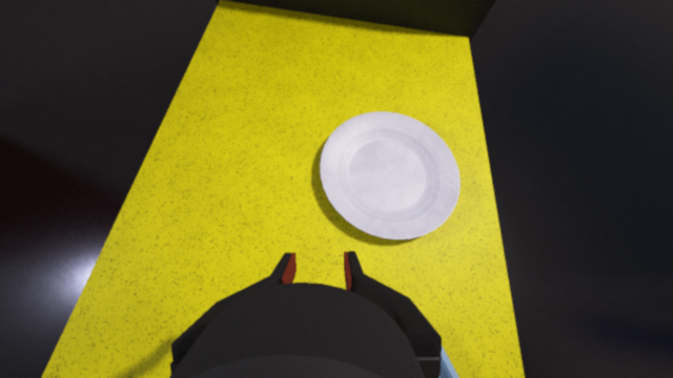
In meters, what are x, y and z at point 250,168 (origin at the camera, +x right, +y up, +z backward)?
(-0.157, 0.038, -0.441)

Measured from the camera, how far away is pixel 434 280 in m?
0.391

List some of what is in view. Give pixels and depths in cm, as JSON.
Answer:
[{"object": "plate", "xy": [389, 175], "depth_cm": 45.4}]

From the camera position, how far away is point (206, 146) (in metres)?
0.451

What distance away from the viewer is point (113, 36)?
135.7 centimetres

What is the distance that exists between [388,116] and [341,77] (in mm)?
154

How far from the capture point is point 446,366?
1.089 feet

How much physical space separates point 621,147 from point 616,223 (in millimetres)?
504

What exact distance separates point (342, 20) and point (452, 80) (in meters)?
0.320

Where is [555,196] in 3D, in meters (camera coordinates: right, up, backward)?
(1.087, -0.039, -1.190)

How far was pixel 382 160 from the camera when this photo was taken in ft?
1.527

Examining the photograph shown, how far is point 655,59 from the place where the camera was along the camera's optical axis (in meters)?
1.681

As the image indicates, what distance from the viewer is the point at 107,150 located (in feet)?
3.582

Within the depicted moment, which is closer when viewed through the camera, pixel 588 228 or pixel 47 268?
pixel 47 268

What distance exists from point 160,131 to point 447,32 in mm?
715

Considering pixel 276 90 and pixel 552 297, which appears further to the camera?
pixel 552 297

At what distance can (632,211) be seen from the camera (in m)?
1.193

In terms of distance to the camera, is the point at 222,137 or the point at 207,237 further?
the point at 222,137
